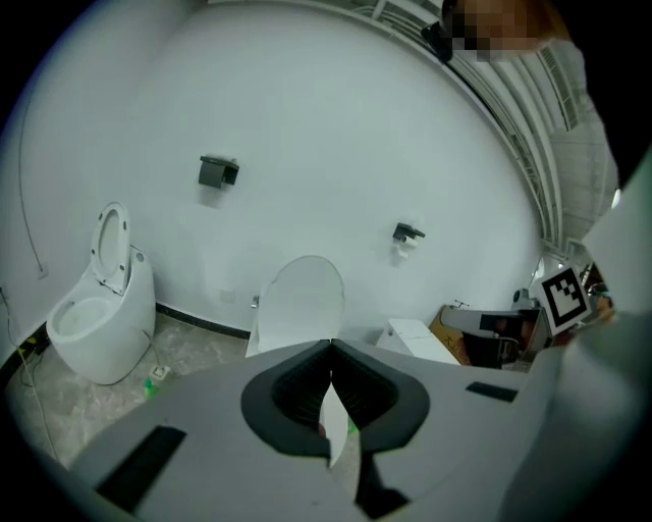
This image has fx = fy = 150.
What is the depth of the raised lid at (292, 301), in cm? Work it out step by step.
True span ≈ 34.0 cm
Edges: (259, 307), (343, 292)
Span in the image = √((343 - 259)² + (307 - 292)²) = 85 px
Depth = focal length · true span / span in the image = 150 · 34.0 / 85 = 60.0 cm
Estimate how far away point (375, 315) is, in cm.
110.1
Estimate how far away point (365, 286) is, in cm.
100.0
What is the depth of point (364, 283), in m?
0.990
